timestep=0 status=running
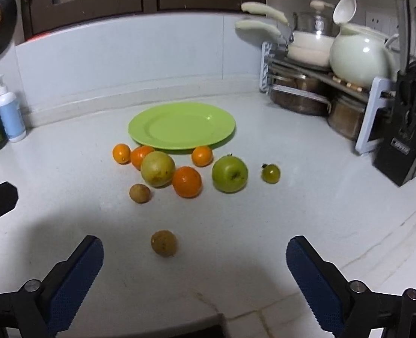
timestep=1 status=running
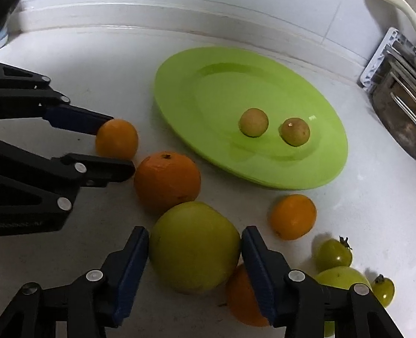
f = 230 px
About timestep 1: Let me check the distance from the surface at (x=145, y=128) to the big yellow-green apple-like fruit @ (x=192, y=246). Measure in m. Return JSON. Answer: {"result_m": 0.128}
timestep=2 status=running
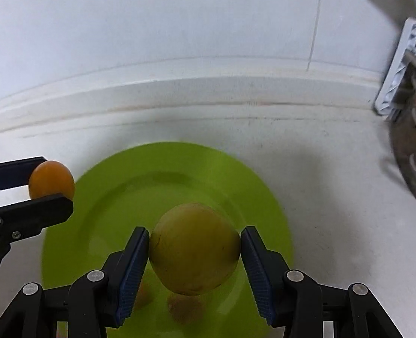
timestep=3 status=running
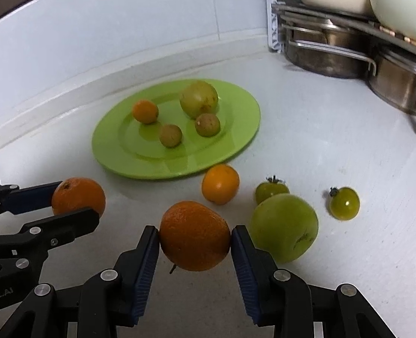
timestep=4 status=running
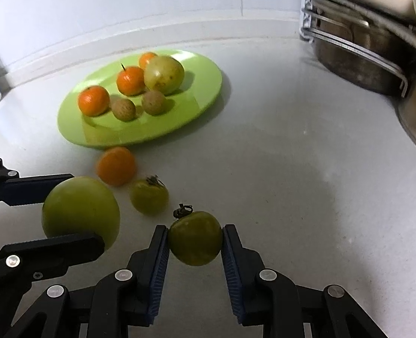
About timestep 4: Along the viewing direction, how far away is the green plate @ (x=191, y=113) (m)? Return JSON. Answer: {"result_m": 0.225}
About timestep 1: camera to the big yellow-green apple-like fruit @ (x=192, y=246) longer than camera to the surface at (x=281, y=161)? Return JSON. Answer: {"result": false}
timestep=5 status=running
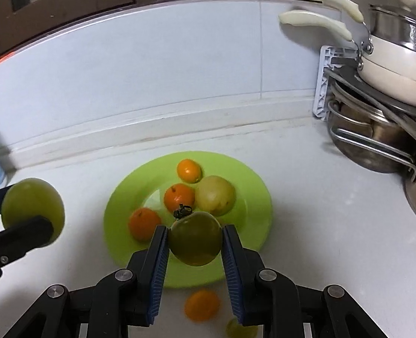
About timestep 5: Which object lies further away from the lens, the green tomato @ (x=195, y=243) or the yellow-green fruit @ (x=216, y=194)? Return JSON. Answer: {"result": "yellow-green fruit"}
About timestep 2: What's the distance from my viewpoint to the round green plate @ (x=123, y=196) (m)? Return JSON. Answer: {"result_m": 0.217}
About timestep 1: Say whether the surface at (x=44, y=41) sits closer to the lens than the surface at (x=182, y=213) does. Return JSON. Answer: {"result": false}
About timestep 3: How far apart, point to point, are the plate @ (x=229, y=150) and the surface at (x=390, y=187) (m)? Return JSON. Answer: {"result_m": 0.185}
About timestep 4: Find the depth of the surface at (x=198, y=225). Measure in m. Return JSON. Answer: {"result_m": 0.109}
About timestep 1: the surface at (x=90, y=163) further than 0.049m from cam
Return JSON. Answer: {"result": true}
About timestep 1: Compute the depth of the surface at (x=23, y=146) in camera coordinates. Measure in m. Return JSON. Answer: {"result_m": 0.153}
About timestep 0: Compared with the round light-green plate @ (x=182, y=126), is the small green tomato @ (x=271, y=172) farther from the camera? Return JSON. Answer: {"result": false}
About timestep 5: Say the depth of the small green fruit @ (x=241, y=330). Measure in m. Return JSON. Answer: {"result_m": 0.172}
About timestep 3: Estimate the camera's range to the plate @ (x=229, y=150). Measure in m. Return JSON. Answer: {"result_m": 0.229}
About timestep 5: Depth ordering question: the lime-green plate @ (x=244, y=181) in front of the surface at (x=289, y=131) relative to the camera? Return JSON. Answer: {"result": true}
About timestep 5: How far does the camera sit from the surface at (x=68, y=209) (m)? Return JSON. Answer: {"result_m": 0.323}
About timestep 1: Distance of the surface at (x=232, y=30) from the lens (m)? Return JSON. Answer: {"result_m": 0.346}
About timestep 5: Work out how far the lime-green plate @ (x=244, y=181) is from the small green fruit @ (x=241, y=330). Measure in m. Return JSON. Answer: {"result_m": 0.200}
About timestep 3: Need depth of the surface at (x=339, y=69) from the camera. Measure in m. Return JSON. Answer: {"result_m": 0.366}
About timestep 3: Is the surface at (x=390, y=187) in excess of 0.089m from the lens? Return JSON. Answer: {"result": true}
